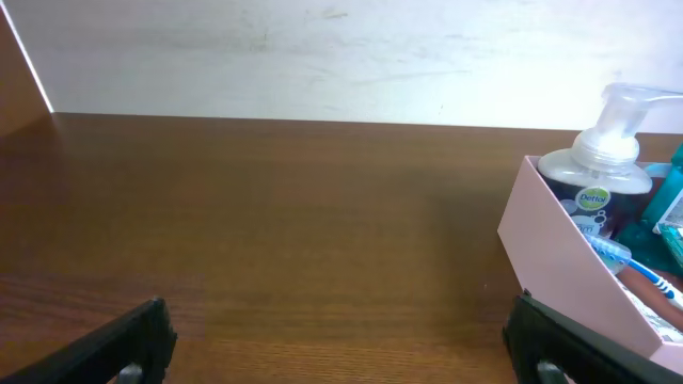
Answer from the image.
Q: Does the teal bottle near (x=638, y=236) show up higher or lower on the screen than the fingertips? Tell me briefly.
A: In the camera image, the teal bottle near (x=638, y=236) appears higher than the fingertips.
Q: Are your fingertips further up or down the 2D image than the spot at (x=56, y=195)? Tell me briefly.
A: The fingertips are further down in the 2D image.
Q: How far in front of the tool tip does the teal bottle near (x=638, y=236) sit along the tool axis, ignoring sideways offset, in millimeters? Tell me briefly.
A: 199 mm or so.
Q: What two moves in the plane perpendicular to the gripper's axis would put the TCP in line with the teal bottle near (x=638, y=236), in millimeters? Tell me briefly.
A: Go 276 mm to the right and 105 mm down.
